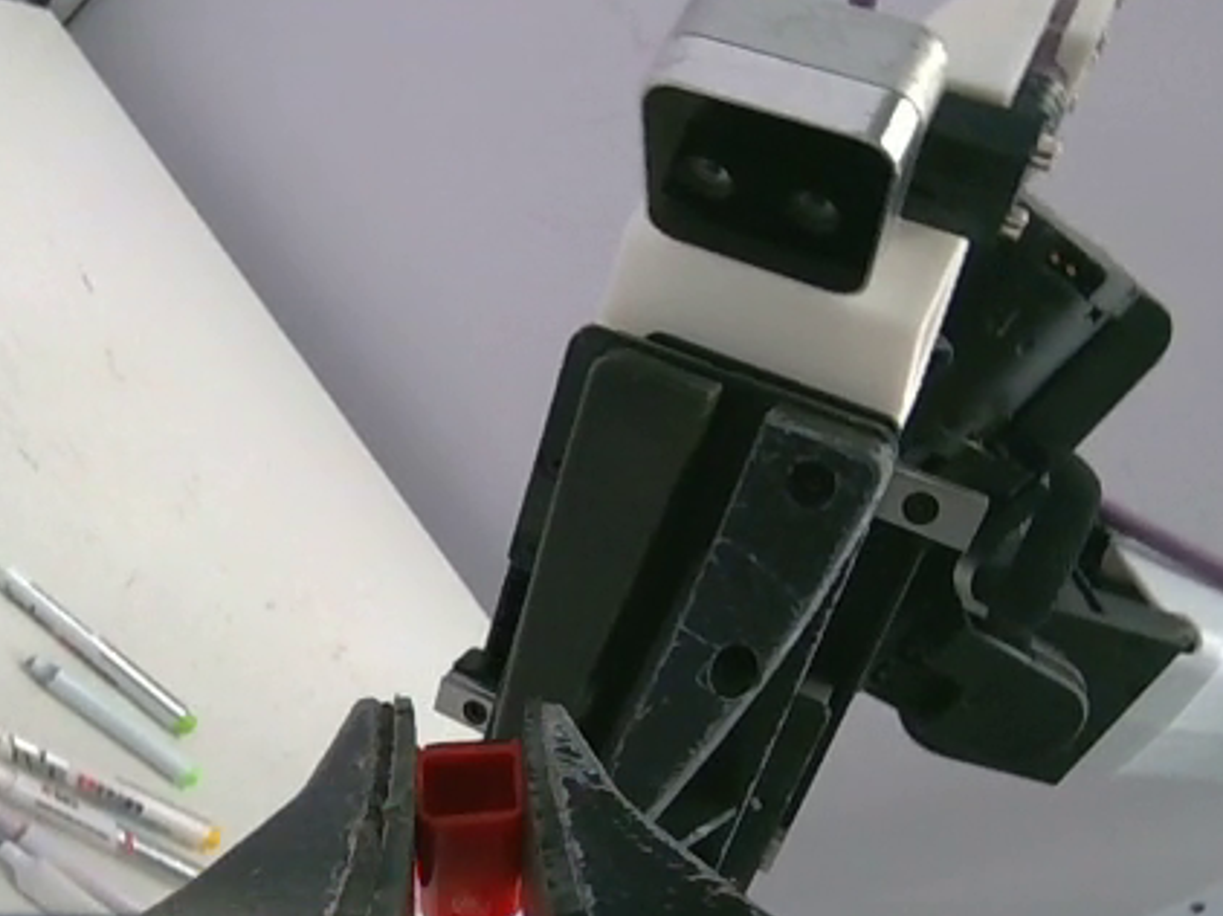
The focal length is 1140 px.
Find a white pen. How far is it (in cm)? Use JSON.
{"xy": [131, 734], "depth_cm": 44.7}
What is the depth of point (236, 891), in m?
0.08
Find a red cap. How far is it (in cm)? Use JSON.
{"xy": [470, 787], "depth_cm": 13.6}
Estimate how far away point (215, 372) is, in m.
0.66
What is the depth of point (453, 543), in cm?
78.9
